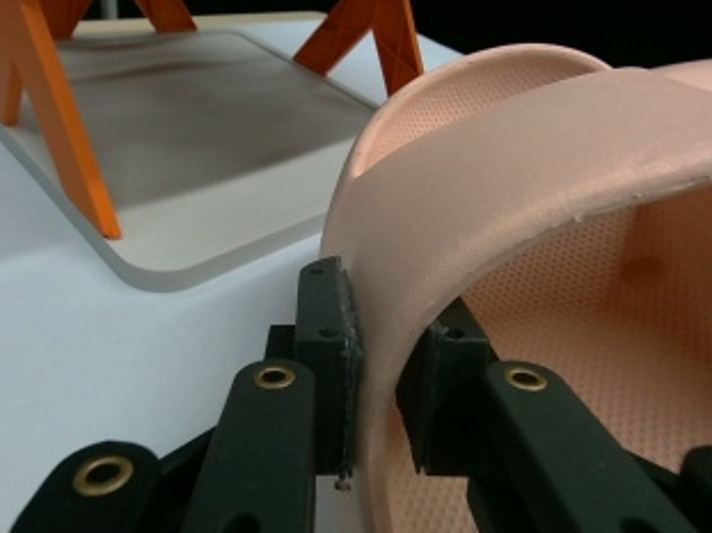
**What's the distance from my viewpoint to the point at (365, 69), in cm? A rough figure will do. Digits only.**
47

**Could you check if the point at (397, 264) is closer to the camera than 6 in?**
Yes.

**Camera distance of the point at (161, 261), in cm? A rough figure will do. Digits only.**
20

